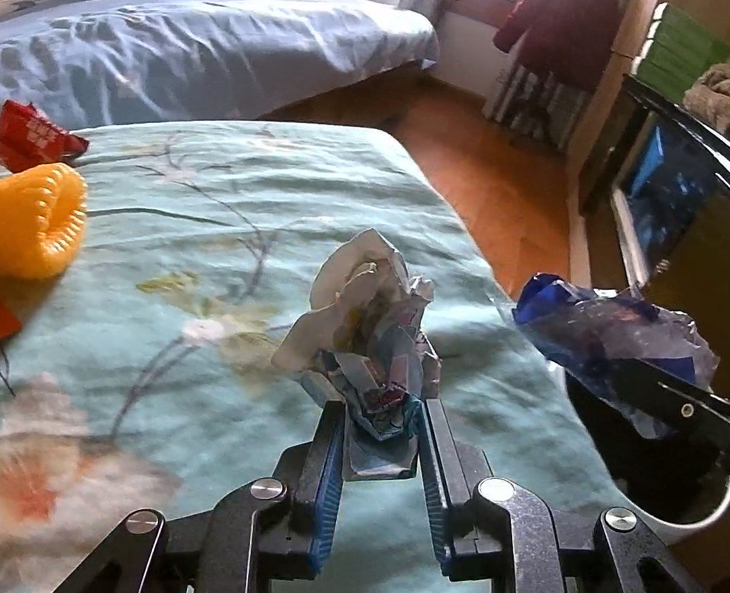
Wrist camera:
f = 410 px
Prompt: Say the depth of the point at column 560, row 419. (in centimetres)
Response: 18.7 centimetres

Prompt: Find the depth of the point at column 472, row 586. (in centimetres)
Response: 12.1 centimetres

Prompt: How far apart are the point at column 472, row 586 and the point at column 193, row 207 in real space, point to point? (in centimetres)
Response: 25.1 centimetres

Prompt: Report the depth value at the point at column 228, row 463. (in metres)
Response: 0.141 metres

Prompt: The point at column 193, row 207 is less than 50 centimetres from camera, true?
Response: Yes

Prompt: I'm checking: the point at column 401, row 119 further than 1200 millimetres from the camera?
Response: Yes

